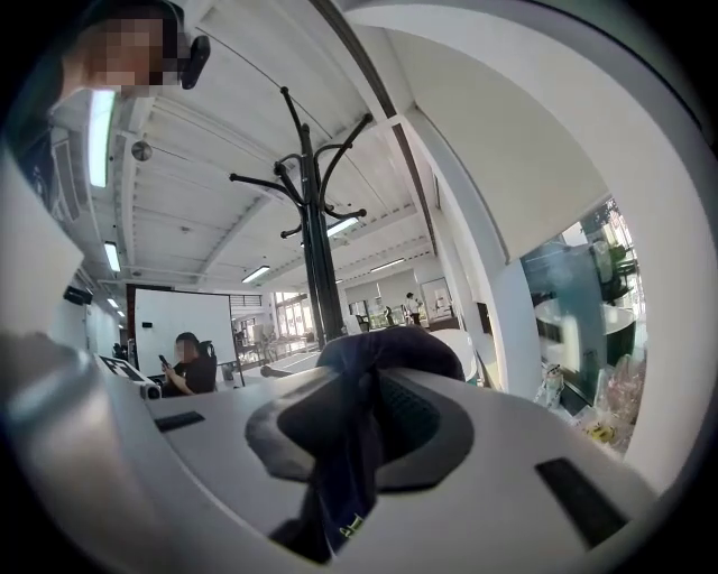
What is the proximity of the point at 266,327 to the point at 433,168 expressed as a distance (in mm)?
4333

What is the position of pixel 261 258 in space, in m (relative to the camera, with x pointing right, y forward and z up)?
(-2.355, 3.711, 0.593)

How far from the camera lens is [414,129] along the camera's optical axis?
1.010 metres

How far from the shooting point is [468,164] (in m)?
0.720

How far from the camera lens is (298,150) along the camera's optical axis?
1550 mm

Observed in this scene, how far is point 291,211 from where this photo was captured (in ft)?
8.095

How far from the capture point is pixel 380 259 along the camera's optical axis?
4.310m

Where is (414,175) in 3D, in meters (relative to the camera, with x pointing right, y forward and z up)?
(0.754, 2.063, 1.497)

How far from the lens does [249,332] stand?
365.7cm

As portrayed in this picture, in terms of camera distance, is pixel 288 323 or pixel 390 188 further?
pixel 288 323

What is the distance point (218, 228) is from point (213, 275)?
6.474 feet

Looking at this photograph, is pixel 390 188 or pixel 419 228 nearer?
pixel 390 188

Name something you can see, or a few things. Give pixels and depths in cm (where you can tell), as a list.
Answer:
- coat rack (316, 252): 33.7 cm
- cap (386, 357)

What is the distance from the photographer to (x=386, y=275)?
14.475 feet

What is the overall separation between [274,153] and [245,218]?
3.884ft

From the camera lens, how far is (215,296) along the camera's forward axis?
183.4 centimetres

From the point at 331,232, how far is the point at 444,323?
2.405 meters

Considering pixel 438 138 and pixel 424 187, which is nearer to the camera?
pixel 438 138
